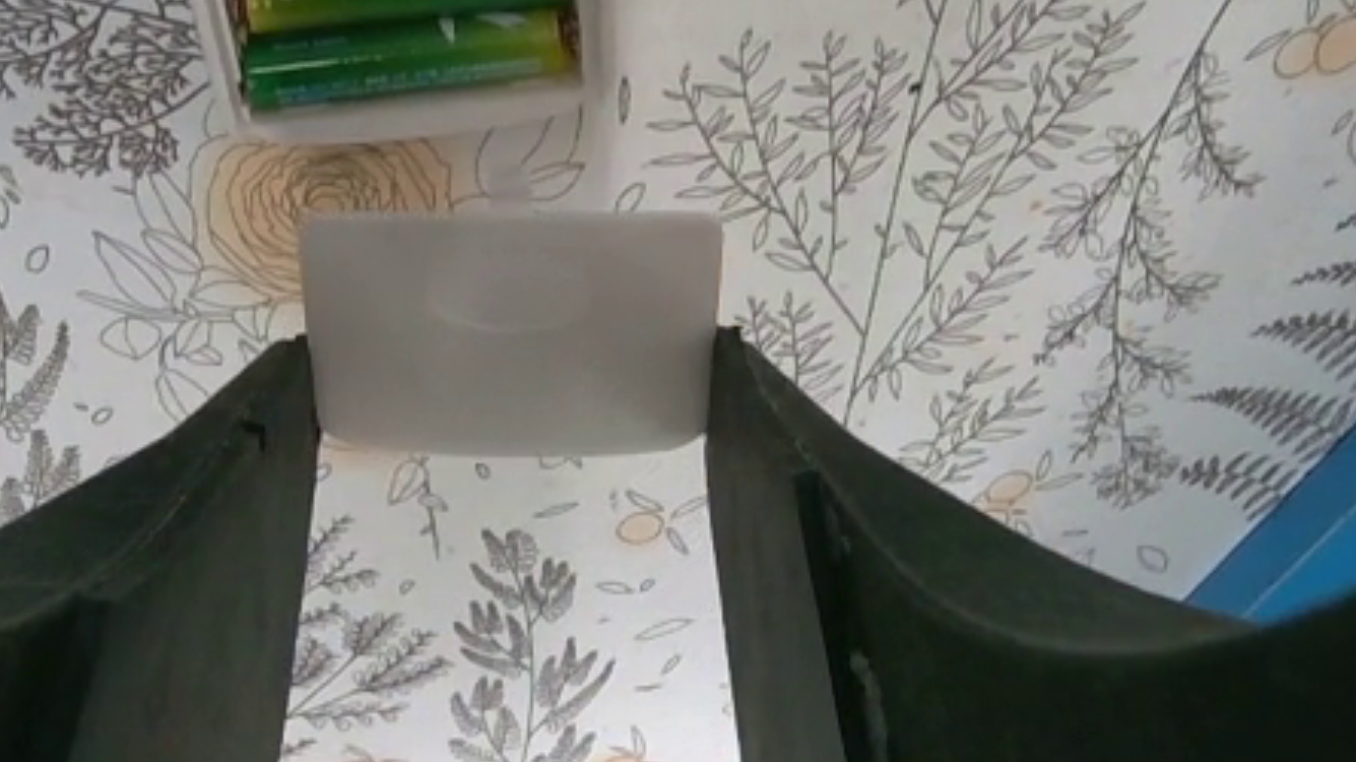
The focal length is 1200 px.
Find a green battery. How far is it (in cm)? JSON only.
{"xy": [339, 65], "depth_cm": 15.8}
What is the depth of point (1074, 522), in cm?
25.4
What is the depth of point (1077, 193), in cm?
20.2
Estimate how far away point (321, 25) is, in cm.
15.6
